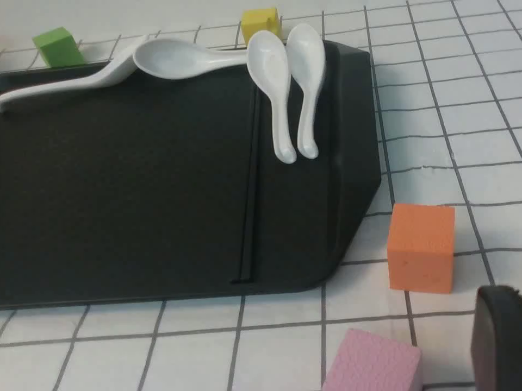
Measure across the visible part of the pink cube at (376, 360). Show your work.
Real span ≈ 3.9 cm
Edges: (333, 360), (421, 360)
Apparent span = 421 - 333 = 88 px
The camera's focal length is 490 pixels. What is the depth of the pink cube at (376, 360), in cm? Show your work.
Distance = focal length * real span / apparent span = 490 * 3.9 / 88 = 21.7 cm
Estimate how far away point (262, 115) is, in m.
0.41
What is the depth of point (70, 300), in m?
0.30
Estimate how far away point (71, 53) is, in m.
0.51
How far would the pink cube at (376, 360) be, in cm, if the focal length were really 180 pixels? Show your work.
Distance = focal length * real span / apparent span = 180 * 3.9 / 88 = 8.0 cm
